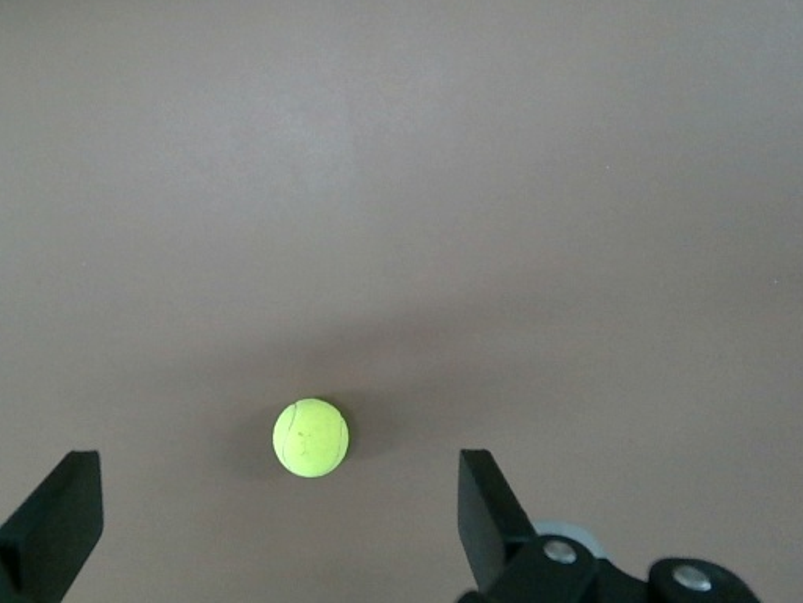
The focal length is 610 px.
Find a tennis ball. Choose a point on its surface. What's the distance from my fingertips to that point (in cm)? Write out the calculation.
Where the fingertips would meet: pixel (282, 463), depth ≈ 16.4 cm
Tennis ball: pixel (309, 431), depth ≈ 50.8 cm
Ahead = object depth − fingertip depth = 50.8 − 16.4 = 34.4 cm
Right of the fingertips ≈ 0.2 cm
Down from the fingertips ≈ 10.3 cm
Distance = √(ahead² + right² + down²) = √(34.4² + 0.2² + 10.3²) = 35.9 cm
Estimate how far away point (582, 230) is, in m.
0.55
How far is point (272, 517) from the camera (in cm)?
57.0
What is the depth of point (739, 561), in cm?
55.5
